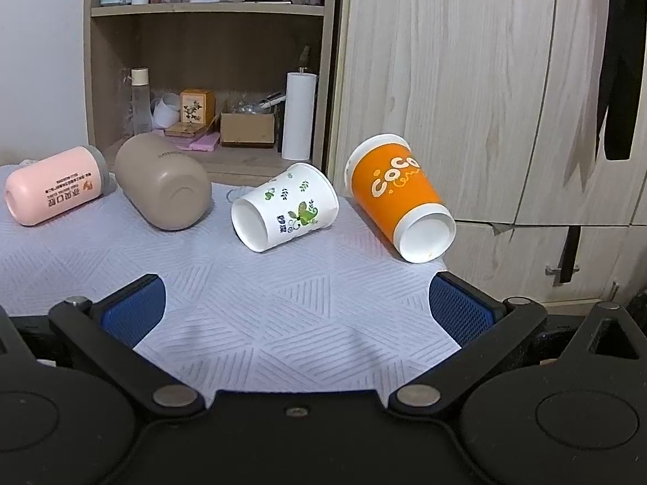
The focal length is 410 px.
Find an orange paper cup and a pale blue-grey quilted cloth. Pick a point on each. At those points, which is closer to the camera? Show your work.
Orange paper cup: at (384, 178), depth ~ 40.1 cm
Pale blue-grey quilted cloth: at (326, 311), depth ~ 30.1 cm
Comparison: 30.1 < 40.1
Answer: pale blue-grey quilted cloth
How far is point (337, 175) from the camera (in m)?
0.734
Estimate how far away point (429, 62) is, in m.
0.644
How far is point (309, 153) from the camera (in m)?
0.853
